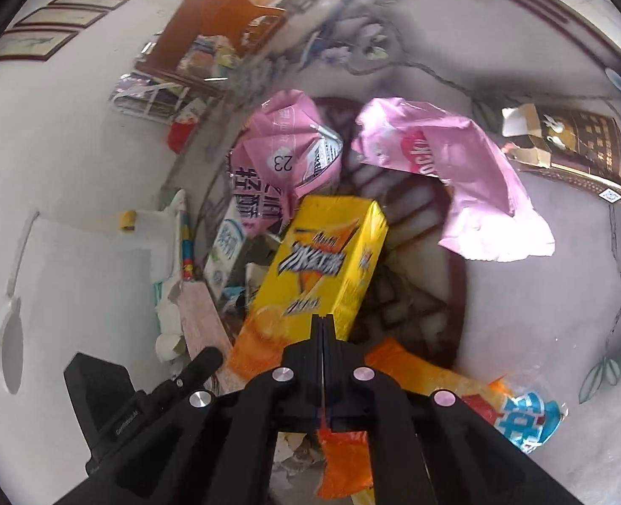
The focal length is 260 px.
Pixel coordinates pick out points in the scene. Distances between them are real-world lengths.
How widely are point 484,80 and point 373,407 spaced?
8.26 inches

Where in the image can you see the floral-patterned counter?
(551, 313)

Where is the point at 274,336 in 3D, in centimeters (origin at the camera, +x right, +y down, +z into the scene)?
(-2.2, 5.1, 15.0)

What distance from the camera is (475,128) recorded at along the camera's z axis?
10.4cm

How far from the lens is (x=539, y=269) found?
104mm

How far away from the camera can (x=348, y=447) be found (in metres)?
0.109

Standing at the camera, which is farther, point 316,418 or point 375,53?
point 375,53

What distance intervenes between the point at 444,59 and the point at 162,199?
2.477 ft

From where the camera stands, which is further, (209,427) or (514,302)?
(514,302)

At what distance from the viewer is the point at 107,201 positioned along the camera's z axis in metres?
0.590

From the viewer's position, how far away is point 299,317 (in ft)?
0.476

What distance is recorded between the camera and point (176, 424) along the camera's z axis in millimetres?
54

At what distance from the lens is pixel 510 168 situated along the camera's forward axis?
0.094 metres

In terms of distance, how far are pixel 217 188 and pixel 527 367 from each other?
429 mm

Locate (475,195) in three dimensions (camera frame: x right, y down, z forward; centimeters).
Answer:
(7.4, -2.6, 9.9)

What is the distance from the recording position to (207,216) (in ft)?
1.304

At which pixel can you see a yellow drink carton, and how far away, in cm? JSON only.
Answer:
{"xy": [327, 262], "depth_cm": 15.1}

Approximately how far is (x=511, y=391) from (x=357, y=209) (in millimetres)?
151

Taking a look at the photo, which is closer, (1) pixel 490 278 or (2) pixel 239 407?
(2) pixel 239 407
